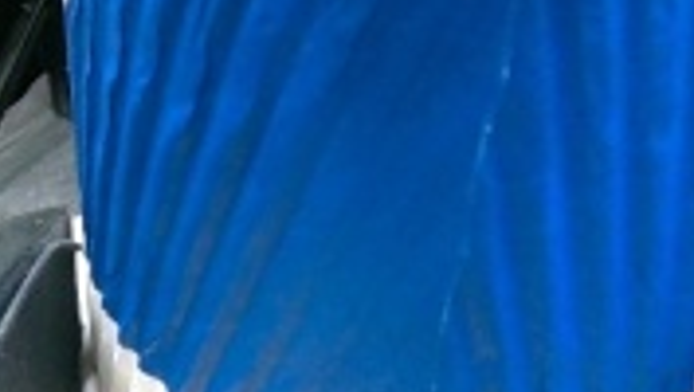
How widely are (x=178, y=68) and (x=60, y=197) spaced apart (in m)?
1.612

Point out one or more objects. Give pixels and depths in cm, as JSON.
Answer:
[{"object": "topmost blue-and-white cup", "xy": [409, 127], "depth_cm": 5.5}]

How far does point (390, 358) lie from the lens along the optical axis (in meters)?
0.063

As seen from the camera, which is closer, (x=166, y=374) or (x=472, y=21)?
(x=472, y=21)

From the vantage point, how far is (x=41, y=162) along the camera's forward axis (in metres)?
1.641

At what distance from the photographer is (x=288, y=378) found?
6.6 cm

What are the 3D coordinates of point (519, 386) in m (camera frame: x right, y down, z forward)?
(0.013, 0.015, 0.066)

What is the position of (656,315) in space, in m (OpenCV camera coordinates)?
(0.024, 0.009, 0.067)

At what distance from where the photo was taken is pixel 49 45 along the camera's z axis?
1635mm

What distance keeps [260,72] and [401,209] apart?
1.3cm

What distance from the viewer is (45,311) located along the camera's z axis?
0.083 m

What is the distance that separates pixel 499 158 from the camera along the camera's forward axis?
0.182 ft

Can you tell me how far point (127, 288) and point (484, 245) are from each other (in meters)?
0.031

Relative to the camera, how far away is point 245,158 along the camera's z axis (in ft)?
0.192

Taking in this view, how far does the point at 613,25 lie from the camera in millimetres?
52
